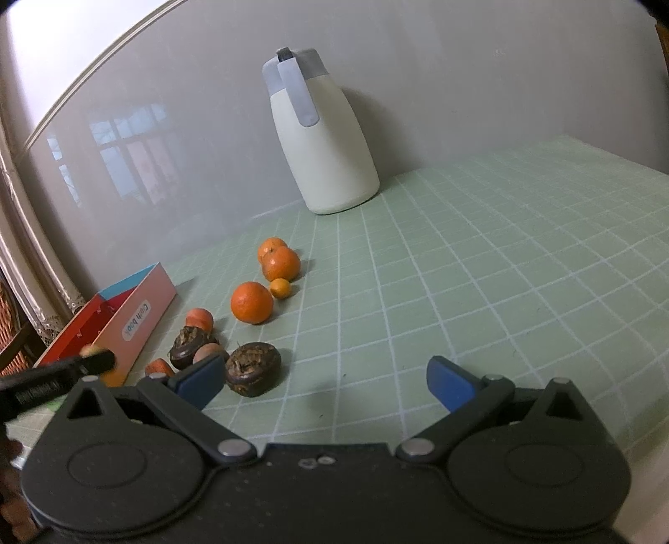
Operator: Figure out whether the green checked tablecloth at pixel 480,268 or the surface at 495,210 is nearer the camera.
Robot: green checked tablecloth at pixel 480,268
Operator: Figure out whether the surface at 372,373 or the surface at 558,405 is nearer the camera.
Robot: surface at 558,405
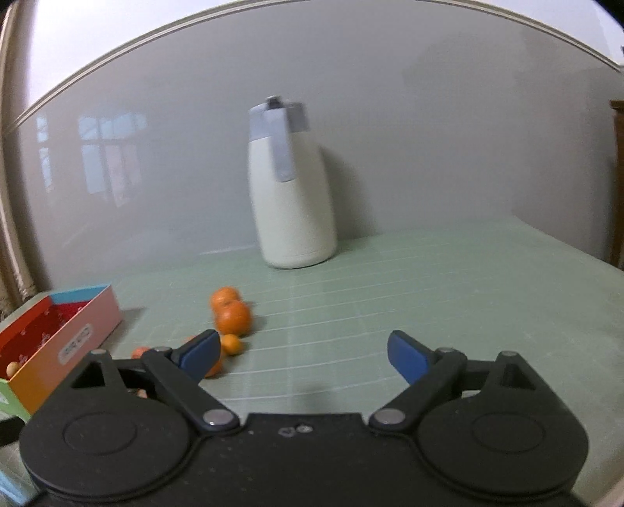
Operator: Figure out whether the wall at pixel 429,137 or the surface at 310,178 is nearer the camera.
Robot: surface at 310,178
